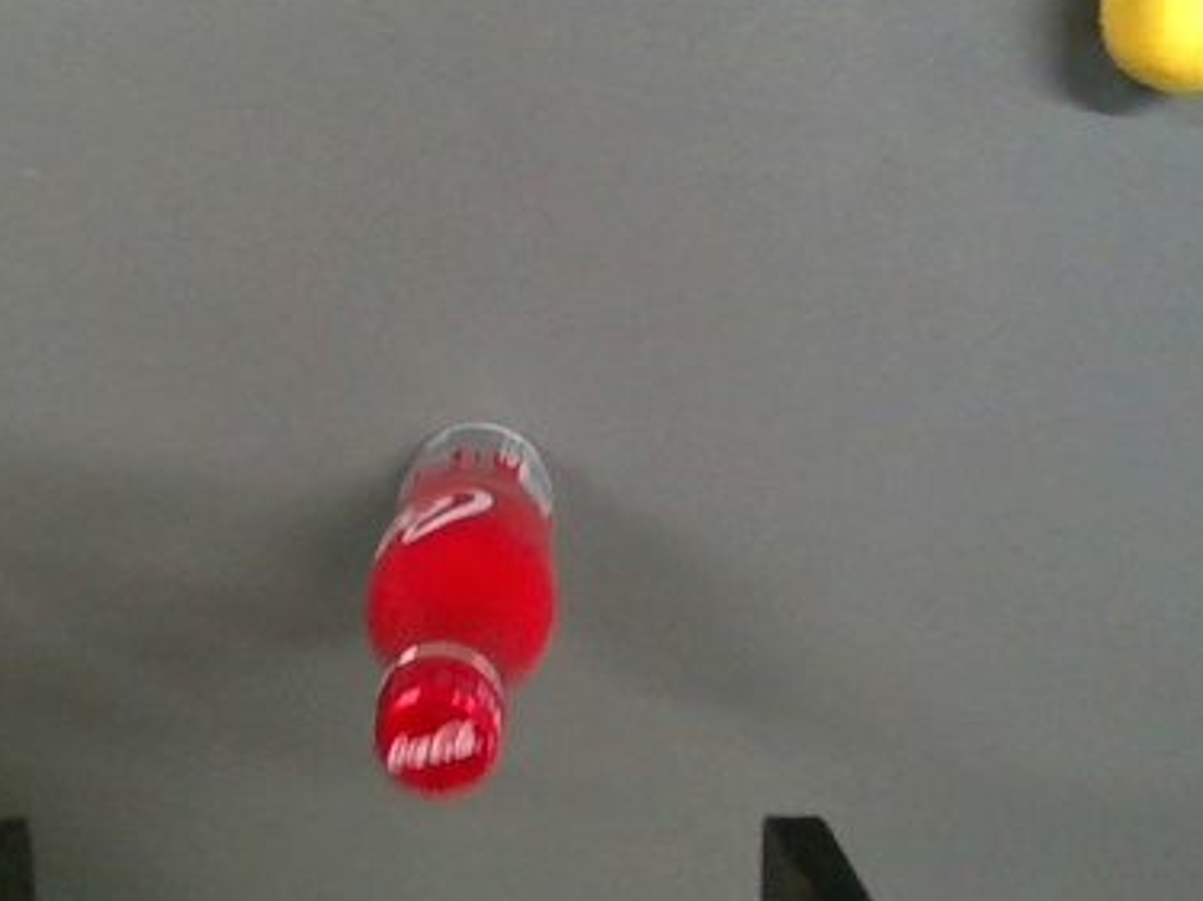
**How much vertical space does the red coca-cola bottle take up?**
18.6 cm

